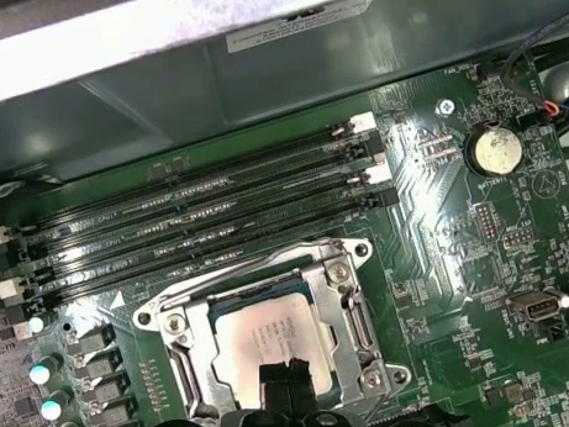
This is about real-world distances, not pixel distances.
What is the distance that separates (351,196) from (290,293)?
4.6 centimetres

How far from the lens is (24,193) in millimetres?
193

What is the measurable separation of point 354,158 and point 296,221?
3.5 centimetres

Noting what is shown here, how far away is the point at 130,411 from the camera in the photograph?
199mm

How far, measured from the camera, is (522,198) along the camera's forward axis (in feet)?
0.700

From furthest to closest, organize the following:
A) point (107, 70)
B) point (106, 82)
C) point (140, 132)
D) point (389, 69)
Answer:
point (389, 69) → point (140, 132) → point (106, 82) → point (107, 70)

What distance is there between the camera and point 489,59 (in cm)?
20.9

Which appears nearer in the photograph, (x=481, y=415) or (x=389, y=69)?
(x=389, y=69)

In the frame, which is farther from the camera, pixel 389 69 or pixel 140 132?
pixel 389 69

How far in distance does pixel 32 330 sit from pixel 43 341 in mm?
10

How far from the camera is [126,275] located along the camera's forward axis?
0.199 m

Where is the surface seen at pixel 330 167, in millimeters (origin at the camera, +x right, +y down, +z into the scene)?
(19, -19, 202)

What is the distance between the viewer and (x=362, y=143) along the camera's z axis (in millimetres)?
190

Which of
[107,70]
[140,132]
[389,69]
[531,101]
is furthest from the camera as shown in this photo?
[531,101]

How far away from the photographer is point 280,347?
19.8 centimetres

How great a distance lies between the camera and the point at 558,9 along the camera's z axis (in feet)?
0.550

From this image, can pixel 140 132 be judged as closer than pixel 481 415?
Yes

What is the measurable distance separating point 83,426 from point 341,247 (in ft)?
0.426

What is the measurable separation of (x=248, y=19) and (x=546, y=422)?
0.750 feet

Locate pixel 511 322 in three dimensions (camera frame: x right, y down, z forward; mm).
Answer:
(96, 46, 215)

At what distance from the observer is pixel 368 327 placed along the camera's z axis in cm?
20.4

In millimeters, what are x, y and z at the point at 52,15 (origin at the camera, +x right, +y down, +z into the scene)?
(-26, -22, 52)

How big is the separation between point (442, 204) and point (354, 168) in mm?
42
